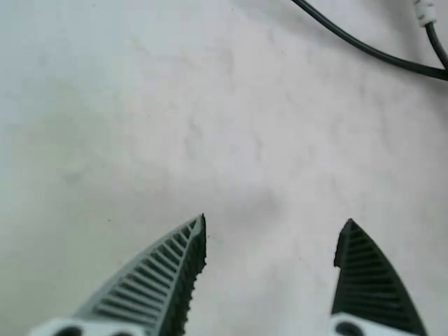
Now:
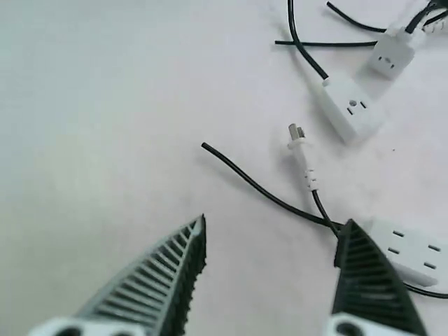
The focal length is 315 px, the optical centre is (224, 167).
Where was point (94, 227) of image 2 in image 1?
[105, 101]
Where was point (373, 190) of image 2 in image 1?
out of view
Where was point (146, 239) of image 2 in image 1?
[175, 114]
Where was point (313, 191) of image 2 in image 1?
[428, 25]
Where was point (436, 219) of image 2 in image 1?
out of view
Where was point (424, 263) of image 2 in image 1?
out of view
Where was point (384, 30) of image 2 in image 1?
out of view
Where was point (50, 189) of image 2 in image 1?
[42, 55]
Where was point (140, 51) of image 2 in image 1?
out of view
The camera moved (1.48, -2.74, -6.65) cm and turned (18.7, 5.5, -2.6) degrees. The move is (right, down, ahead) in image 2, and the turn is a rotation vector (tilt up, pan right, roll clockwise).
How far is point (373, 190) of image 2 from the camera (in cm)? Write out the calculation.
Same point in image 1: out of view, so can't triangulate
Depth ≈ 23.9 cm
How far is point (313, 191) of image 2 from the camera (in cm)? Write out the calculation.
Same point in image 1: (428, 25)
Lens distortion: small
Corrected for the turn = (428, 25) rotated by (-18.7, -5.5, 2.6) degrees = (377, 148)
Parallax in x = 377 − 313 = 64 px
Pixels from centre = 377 − 224 = 153 px
Depth = (focal length × move right − pixels from centre × move ahead) ÷ parallax = (315 × 1.48 − 153 × (-6.65)) ÷ 64 = (466.2 − (-1017.45)) ÷ 64 = 1483.65 ÷ 64 = 23.2 cm
